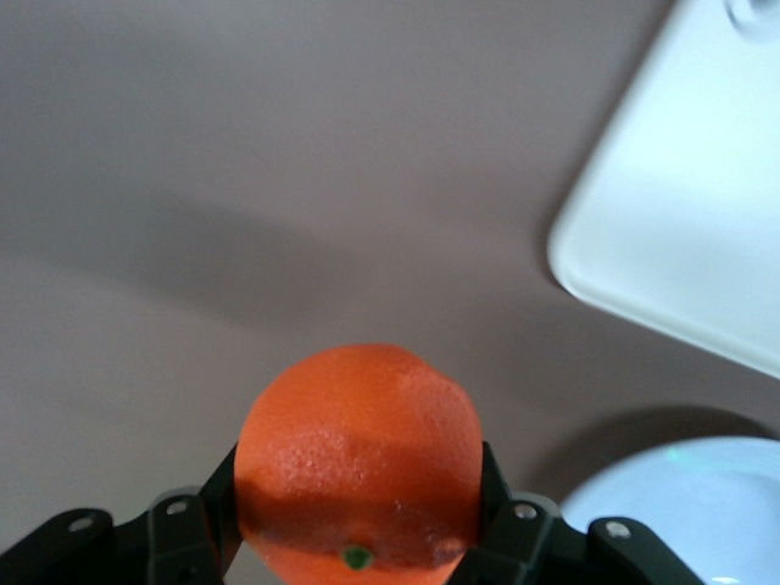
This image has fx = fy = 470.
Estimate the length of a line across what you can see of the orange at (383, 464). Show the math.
True size ≈ 6.5 cm
Edge pixels: (235, 464), (480, 464)
Size in the image = 480 - 235 = 245 px
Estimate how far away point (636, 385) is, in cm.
31.5
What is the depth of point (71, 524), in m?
0.102
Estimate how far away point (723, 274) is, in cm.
27.7
